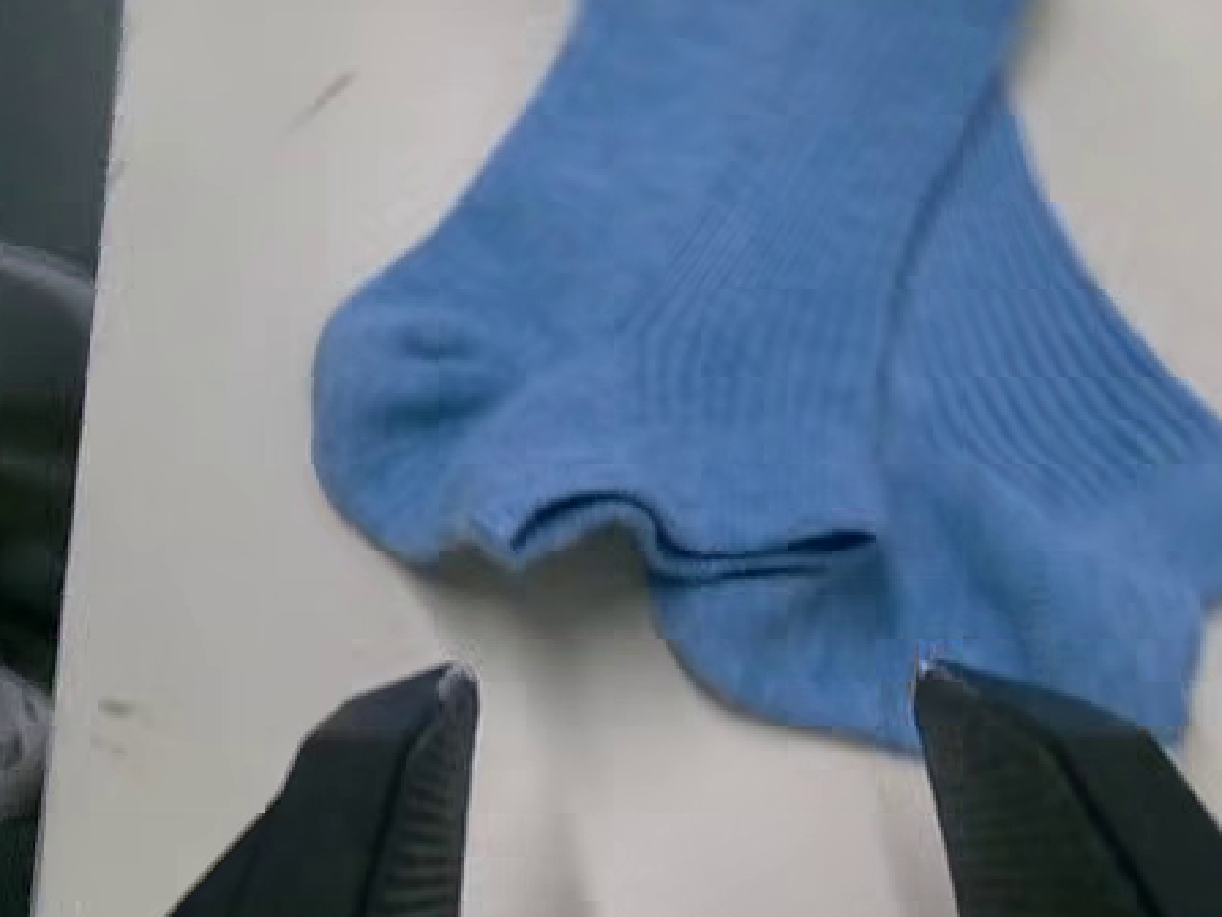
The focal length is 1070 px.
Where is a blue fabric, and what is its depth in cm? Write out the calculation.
Position in the image: (756, 309)
Edge pixels: (524, 115), (1218, 598)
Apparent span = √((1218 − 524)² + (598 − 115)²) = 846 px
Physical span ≈ 14.5 cm
Depth = focal length × physical span / apparent span = 1070 × 14.5 / 846 = 18.3 cm
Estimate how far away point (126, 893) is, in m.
0.140
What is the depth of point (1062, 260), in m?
0.182
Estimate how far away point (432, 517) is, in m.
0.160
